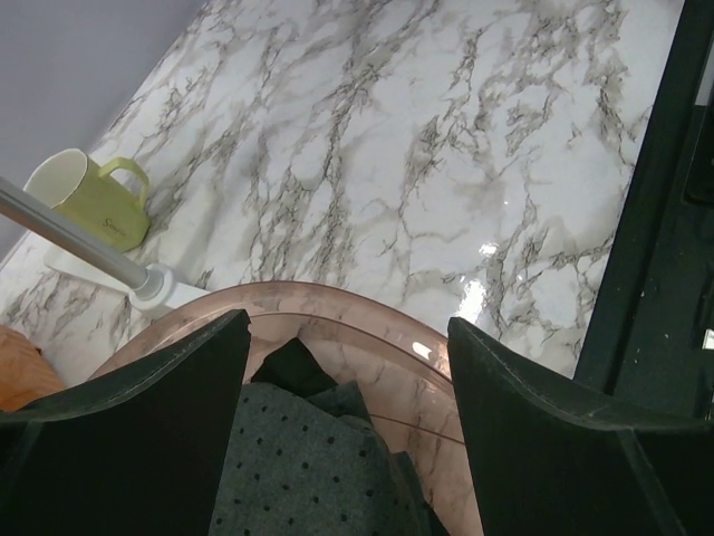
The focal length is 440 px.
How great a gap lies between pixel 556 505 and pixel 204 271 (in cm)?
47.6

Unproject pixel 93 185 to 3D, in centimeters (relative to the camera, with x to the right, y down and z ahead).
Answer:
(-28.1, -9.2, 45.6)

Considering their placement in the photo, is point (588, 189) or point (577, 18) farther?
point (577, 18)

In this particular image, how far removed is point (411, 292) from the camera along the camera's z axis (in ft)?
1.358

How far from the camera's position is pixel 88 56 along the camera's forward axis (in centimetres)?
63.3

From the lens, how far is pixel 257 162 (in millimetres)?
546

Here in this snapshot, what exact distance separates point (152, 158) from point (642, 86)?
0.604 metres

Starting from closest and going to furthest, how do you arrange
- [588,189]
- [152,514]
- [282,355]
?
[152,514] → [282,355] → [588,189]

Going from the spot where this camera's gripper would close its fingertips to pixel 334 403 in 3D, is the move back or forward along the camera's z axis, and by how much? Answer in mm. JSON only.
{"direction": "forward", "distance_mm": 177}

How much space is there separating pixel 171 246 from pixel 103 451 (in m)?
0.493

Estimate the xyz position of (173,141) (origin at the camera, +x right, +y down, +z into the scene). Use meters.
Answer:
(-0.263, -0.186, 0.613)

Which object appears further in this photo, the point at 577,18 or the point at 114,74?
the point at 114,74

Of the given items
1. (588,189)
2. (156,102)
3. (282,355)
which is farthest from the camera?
(156,102)

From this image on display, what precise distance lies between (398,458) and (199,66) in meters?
0.643

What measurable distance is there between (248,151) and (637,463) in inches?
22.39

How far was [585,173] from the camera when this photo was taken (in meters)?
0.416

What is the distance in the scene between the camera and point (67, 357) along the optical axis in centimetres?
49.8

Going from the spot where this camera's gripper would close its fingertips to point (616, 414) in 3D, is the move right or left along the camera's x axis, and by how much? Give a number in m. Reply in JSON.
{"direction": "right", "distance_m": 0.046}

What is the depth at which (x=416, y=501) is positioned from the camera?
0.298 meters

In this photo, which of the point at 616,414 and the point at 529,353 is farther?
the point at 529,353

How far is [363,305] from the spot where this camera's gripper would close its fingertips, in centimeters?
14.9

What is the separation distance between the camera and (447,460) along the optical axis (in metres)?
0.344

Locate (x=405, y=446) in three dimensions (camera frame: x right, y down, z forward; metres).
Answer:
(0.037, 0.141, 0.356)

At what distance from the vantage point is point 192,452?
4.30 inches

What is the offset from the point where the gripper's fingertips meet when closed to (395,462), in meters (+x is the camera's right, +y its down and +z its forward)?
(0.031, 0.113, 0.153)

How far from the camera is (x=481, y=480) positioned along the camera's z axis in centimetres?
10.9
